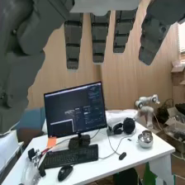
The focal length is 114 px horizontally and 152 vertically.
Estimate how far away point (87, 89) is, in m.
1.031
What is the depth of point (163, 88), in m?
2.998
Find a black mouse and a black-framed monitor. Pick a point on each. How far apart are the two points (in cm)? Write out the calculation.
Black mouse: at (64, 173), depth ≈ 69.5 cm
Black-framed monitor: at (75, 109), depth ≈ 102.1 cm
Offset across the image ≈ 26.0 cm
Depth offset = 102.1 − 69.5 = 32.6 cm
Distance = √(offset across the image² + depth offset²) = √(26.0² + 32.6²) = 41.7 cm
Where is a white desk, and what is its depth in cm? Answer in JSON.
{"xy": [120, 153], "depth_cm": 82.0}
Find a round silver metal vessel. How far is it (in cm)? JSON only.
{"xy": [145, 140], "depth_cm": 83.6}
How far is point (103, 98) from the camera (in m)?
1.046
